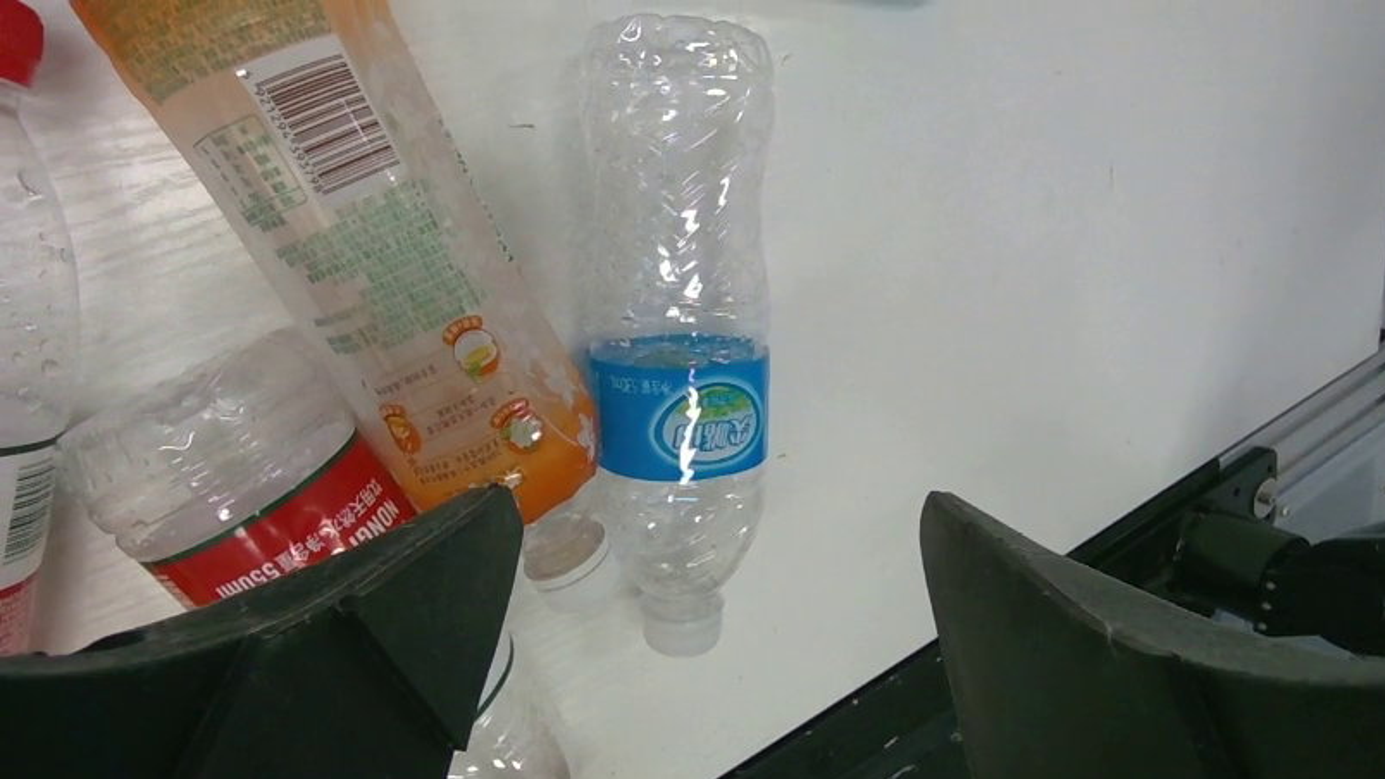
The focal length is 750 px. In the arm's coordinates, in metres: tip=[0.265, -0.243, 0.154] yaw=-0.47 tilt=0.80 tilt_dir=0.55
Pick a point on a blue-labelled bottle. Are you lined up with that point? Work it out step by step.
Blue-labelled bottle: at (677, 345)
Going straight down, the gripper lands at: (584, 413)
Offset right in the picture ≈ 0.043 m
Offset up in the picture ≈ 0.015 m
Picture right, in the arm's axes = (cos(yaw), sin(yaw)) = (cos(-0.47), sin(-0.47)) = (0.892, -0.453)
Picture up, in the arm's axes = (-sin(yaw), cos(yaw)) = (0.453, 0.892)
Move = offset right × picture right + offset up × picture up = 0.043 × (0.892, -0.453) + 0.015 × (0.453, 0.892) = (0.045, -0.006) m
New position = tip + move = (0.265, -0.243) + (0.045, -0.006) = (0.310, -0.249) m
Length of the move = √(0.045² + (-0.006)²) = 0.045 m
Lined up (within 0.02 m)? 0.045 ≥ 0.02, so no
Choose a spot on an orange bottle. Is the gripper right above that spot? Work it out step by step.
Orange bottle: at (369, 242)
Going straight down, the gripper lands at: (584, 413)
Offset right in the picture ≈ -0.056 m
Offset up in the picture ≈ 0.052 m
Picture right, in the arm's axes = (cos(yaw), sin(yaw)) = (cos(-0.47), sin(-0.47)) = (0.892, -0.453)
Picture up, in the arm's axes = (-sin(yaw), cos(yaw)) = (0.453, 0.892)
Move = offset right × picture right + offset up × picture up = -0.056 × (0.892, -0.453) + 0.052 × (0.453, 0.892) = (-0.026, 0.072) m
New position = tip + move = (0.265, -0.243) + (-0.026, 0.072) = (0.239, -0.171) m
Length of the move = √((-0.026)² + 0.072²) = 0.077 m
Lined up (within 0.02 m)? 0.077 ≥ 0.02, so no
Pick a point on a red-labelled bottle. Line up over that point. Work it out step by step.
Red-labelled bottle: at (242, 483)
Going straight down, the gripper lands at: (584, 413)
Offset right in the picture ≈ -0.092 m
Offset up in the picture ≈ -0.009 m
Picture right, in the arm's axes = (cos(yaw), sin(yaw)) = (cos(-0.47), sin(-0.47)) = (0.892, -0.453)
Picture up, in the arm's axes = (-sin(yaw), cos(yaw)) = (0.453, 0.892)
Move = offset right × picture right + offset up × picture up = -0.092 × (0.892, -0.453) + (-0.009) × (0.453, 0.892) = (-0.086, 0.034) m
New position = tip + move = (0.265, -0.243) + (-0.086, 0.034) = (0.179, -0.209) m
Length of the move = √((-0.086)² + 0.034²) = 0.092 m
Already lined up (within 0.02 m)? 0.092 ≥ 0.02, so no
